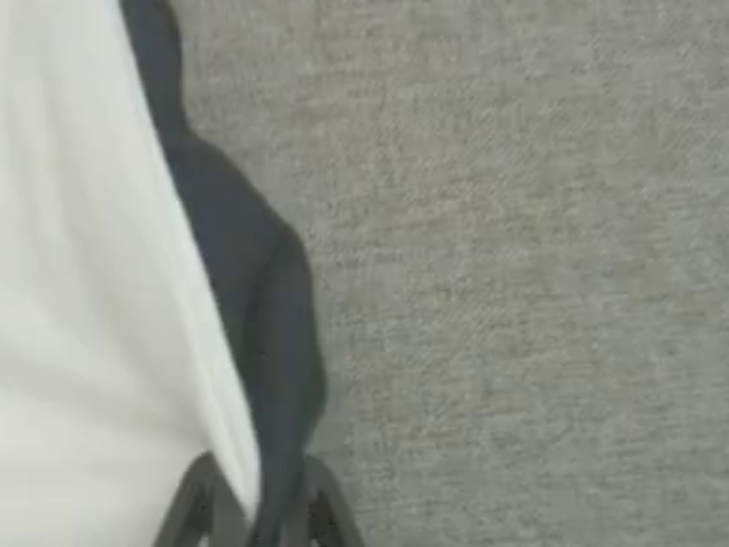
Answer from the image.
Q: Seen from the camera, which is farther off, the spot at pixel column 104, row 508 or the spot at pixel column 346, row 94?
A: Looks like the spot at pixel column 346, row 94.
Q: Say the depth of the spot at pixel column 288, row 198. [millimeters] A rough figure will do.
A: I'd estimate 140 mm.
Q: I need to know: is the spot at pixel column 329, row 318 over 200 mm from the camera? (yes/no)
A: no
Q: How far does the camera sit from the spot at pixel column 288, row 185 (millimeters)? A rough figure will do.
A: 141 mm or so.
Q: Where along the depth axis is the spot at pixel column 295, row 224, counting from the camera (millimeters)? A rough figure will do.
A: The spot at pixel column 295, row 224 sits about 138 mm away.
